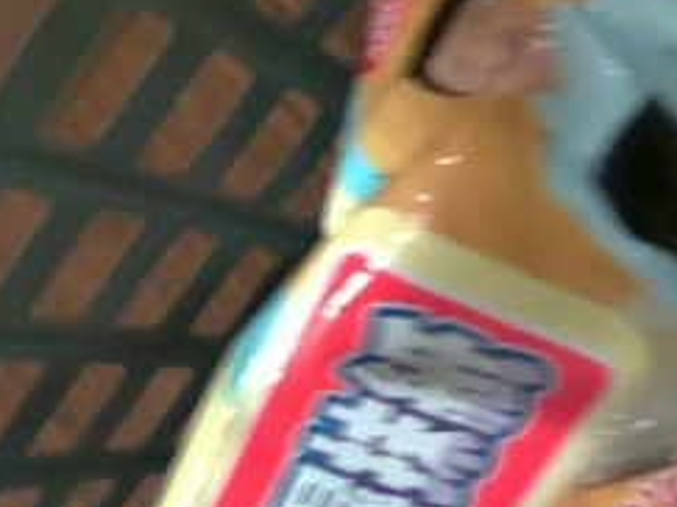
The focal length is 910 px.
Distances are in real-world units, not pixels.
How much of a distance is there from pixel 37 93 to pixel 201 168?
4.1 cm

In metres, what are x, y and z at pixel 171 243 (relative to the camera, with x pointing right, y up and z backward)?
(-0.033, 0.002, -0.186)

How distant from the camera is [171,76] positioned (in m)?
0.158

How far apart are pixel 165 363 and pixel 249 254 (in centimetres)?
3.2

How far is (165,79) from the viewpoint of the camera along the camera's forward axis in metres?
0.157

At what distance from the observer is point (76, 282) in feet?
0.577

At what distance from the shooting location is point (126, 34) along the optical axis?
0.479 ft

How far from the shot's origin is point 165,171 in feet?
0.564

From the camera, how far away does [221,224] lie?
7.55 inches

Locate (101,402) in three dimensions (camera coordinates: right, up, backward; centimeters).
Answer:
(-5.1, -3.3, -20.7)

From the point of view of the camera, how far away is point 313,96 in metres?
0.185

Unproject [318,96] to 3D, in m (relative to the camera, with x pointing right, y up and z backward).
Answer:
(-0.003, 0.032, -0.186)

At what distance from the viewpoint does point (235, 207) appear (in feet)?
0.629

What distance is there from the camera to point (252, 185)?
0.190 m

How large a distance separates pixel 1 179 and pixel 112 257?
0.110ft
